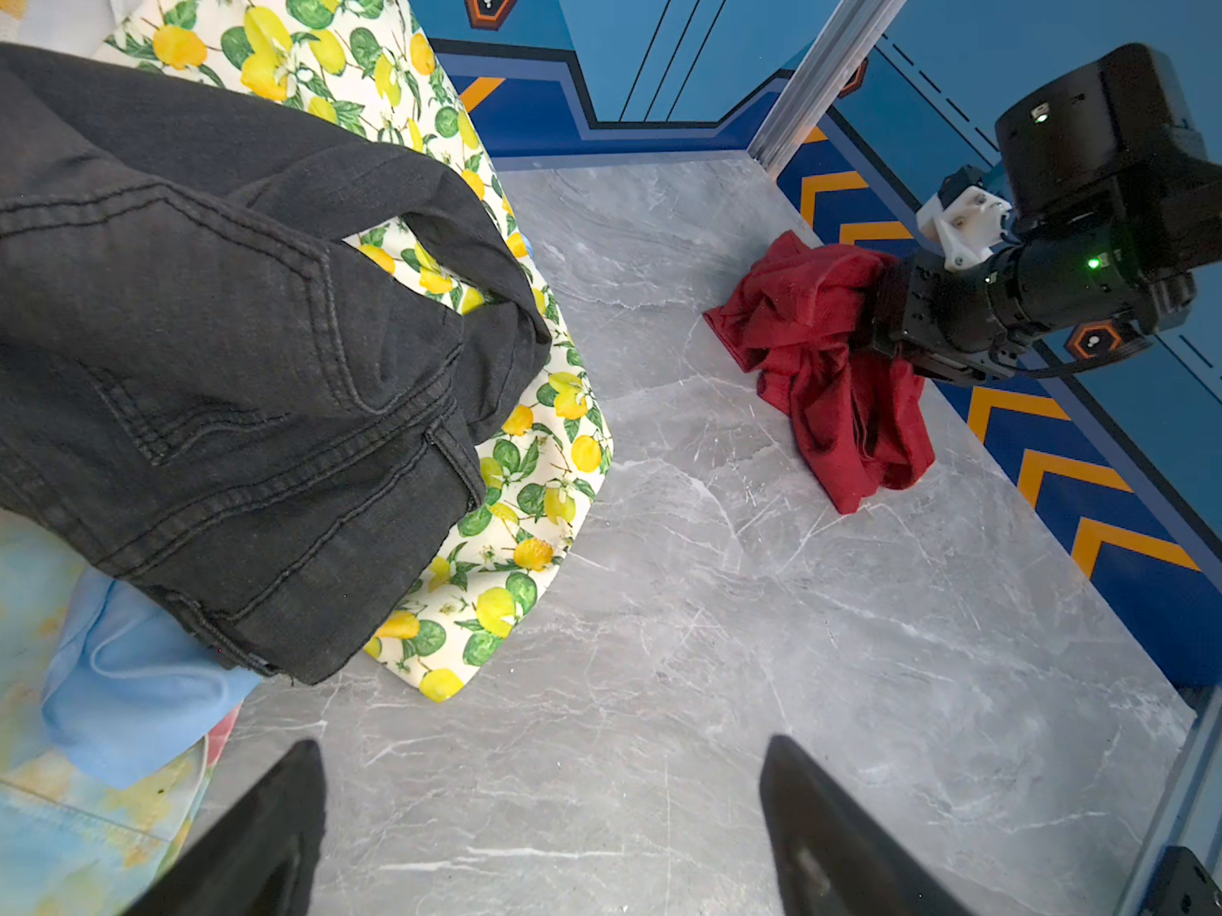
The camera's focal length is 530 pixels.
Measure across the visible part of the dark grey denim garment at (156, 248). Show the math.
True span ≈ 19.9 cm
Edge pixels: (37, 521), (226, 91)
Apparent span = sqrt((226 - 37)^2 + (521 - 91)^2) = 470 px
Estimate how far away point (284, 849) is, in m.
0.078
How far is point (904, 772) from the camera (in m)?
0.360
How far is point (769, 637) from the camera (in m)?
0.373
